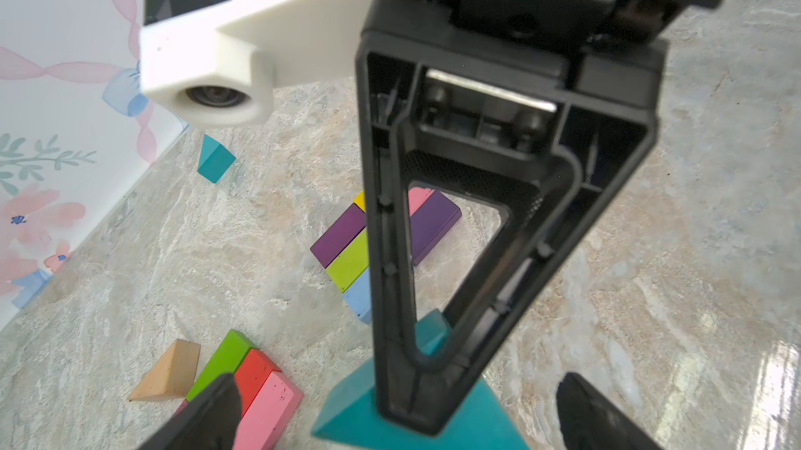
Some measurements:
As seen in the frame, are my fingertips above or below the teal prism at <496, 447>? Above
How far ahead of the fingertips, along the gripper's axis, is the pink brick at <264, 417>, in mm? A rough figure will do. 103 mm
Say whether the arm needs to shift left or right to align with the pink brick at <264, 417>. Left
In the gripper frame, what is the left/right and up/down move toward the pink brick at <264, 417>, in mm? Left 103 mm; down 180 mm
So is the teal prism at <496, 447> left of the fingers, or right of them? Right
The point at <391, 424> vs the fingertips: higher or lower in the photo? Lower
